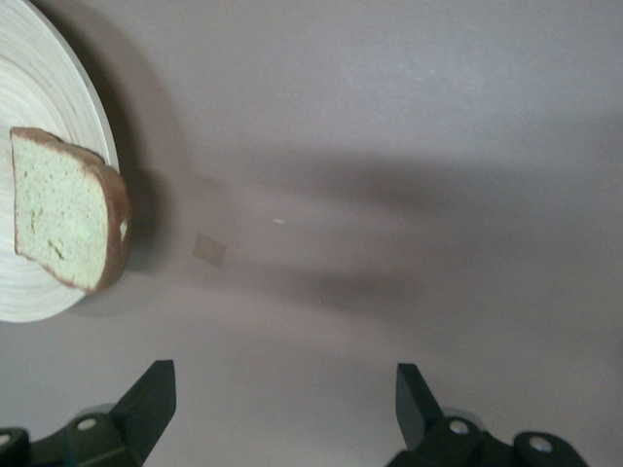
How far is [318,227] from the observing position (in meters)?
0.304

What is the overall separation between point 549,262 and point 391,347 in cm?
13.7

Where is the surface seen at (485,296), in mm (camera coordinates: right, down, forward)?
(130, 47, 286)

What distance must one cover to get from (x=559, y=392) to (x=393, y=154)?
227 millimetres

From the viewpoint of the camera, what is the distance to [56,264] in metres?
0.305

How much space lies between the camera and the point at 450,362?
0.307 m

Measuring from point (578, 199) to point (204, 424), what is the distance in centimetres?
39.6

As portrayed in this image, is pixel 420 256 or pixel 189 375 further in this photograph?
pixel 189 375

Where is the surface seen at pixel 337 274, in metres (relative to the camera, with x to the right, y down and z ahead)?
(0.019, 0.033, 0.311)

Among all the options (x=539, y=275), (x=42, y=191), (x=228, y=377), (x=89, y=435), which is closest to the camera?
(x=89, y=435)

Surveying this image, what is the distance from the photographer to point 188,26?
11.26 inches

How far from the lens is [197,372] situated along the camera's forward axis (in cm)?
37.6

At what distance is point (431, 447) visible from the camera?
96 mm

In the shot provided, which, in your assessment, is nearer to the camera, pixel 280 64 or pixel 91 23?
pixel 280 64

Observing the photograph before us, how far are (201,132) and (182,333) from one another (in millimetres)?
193

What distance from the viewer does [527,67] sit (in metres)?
0.240

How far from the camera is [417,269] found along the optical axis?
0.962ft
